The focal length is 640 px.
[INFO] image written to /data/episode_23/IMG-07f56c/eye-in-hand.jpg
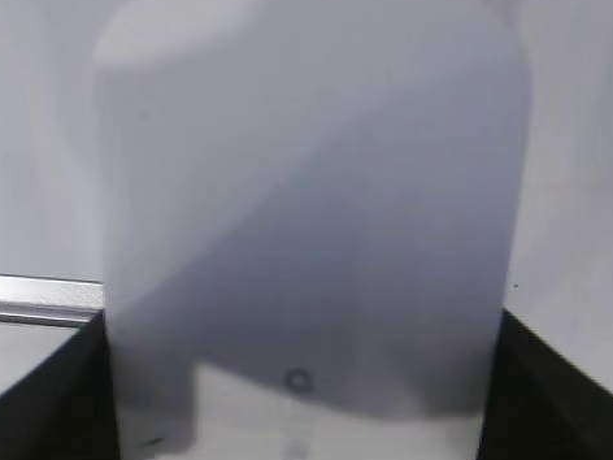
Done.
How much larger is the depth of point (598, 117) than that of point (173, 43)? about 145 millimeters
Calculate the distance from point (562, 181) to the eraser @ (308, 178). about 173 millimeters
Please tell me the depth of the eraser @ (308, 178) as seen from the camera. about 92 millimeters
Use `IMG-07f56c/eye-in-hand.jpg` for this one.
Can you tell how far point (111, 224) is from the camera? about 93 millimeters
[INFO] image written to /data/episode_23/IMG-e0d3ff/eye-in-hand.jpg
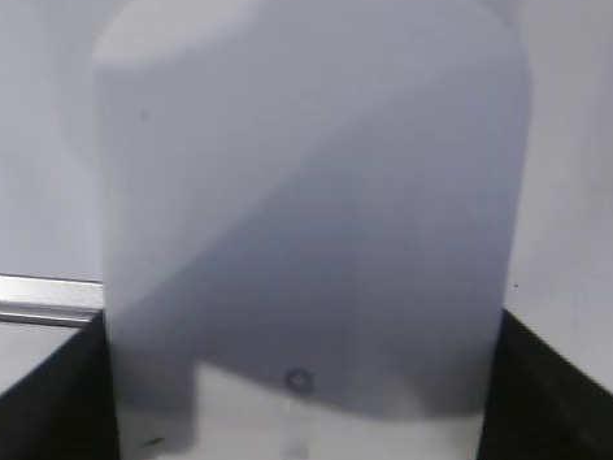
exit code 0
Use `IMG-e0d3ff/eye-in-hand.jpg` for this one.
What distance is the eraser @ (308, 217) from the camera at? about 93 millimeters
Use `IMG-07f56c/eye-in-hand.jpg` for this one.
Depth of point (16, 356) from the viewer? about 263 millimeters
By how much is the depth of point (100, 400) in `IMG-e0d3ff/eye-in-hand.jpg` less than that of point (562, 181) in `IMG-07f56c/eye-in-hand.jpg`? 138 millimeters
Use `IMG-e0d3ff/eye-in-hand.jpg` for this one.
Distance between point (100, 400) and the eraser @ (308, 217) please about 42 millimeters
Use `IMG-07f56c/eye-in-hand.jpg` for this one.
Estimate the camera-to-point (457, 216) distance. about 94 millimeters
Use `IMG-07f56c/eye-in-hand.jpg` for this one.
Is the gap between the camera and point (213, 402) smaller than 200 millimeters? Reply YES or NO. YES
